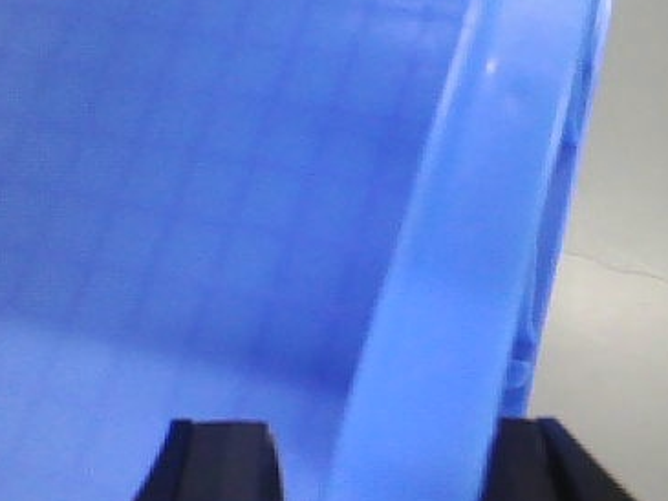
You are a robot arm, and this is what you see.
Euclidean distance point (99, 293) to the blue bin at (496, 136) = 0.19 metres
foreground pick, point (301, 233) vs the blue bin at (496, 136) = the blue bin at (496, 136)
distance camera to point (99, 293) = 0.28 metres
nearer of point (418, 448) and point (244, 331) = point (418, 448)
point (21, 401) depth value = 0.27 metres
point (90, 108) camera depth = 0.31 metres
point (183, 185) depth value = 0.28 metres
